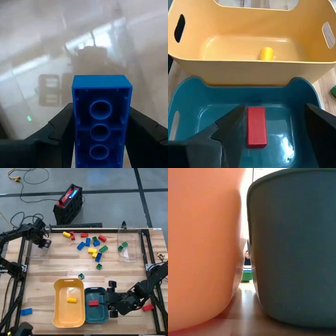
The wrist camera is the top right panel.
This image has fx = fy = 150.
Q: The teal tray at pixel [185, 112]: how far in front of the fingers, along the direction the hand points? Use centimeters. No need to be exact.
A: 10 centimeters
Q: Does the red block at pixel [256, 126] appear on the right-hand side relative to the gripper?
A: No
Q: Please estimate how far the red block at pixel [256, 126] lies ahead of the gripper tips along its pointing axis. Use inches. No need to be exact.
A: 4 inches
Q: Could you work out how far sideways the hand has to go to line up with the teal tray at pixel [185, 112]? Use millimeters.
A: 123 millimeters left
